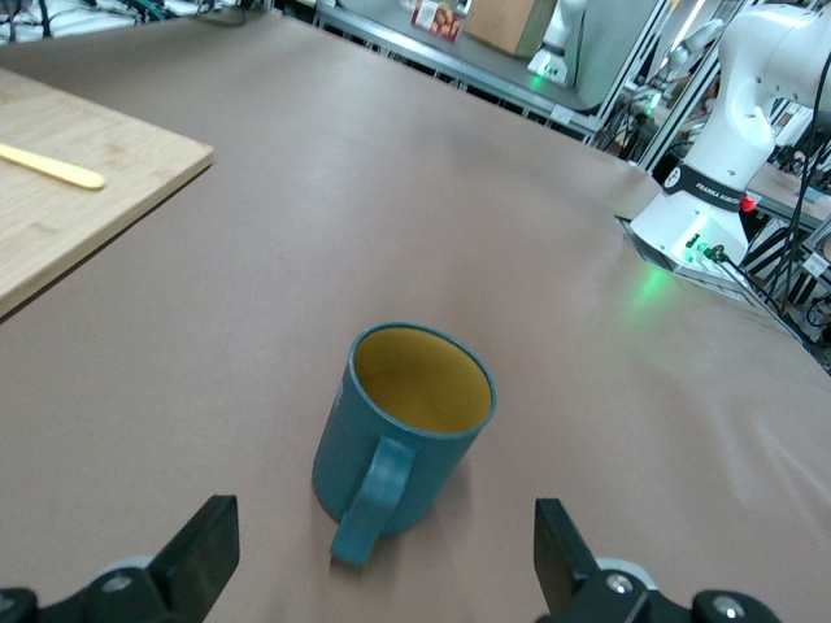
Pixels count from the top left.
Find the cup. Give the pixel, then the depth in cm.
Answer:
[405, 435], 22.3 centimeters
